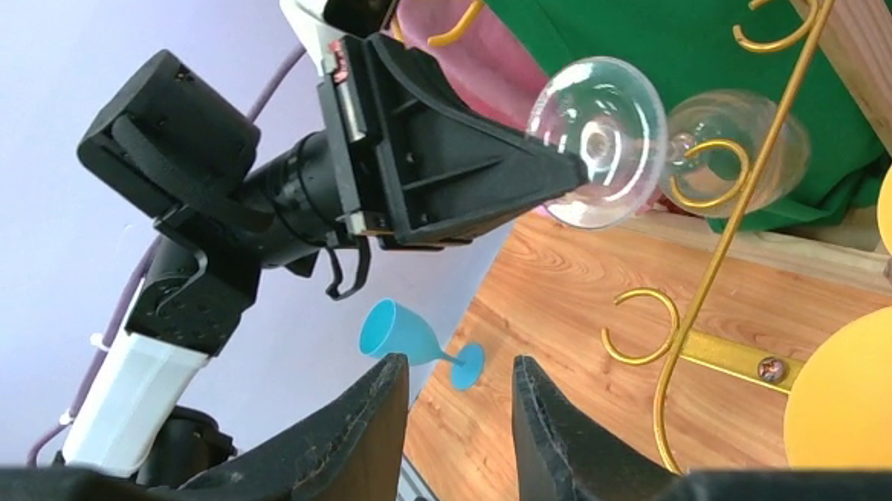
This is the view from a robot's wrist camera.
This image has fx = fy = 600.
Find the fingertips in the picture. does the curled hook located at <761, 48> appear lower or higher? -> higher
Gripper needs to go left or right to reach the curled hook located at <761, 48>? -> right
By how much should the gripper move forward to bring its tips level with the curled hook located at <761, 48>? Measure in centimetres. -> approx. 30.1 cm
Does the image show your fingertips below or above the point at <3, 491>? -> above
